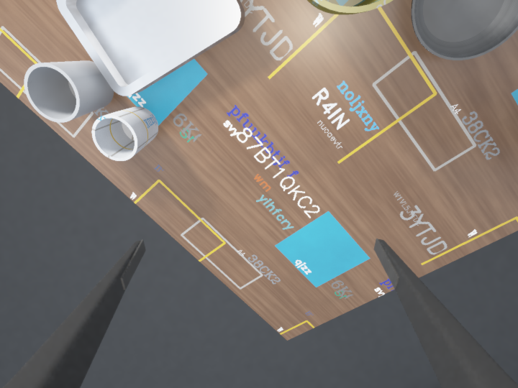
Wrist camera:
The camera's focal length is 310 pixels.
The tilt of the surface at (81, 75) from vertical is 2 deg.
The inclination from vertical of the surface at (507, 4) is 53 deg.
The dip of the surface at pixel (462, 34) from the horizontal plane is 0 deg.
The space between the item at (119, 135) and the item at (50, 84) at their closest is 1.4 cm.
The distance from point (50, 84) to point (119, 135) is 7.1 cm.
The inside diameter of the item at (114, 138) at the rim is 3.7 cm.
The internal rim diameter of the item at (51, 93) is 4.3 cm.
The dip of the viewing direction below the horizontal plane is 62 deg.
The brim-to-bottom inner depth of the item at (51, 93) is 4.8 cm.
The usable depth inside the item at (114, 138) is 4.2 cm.
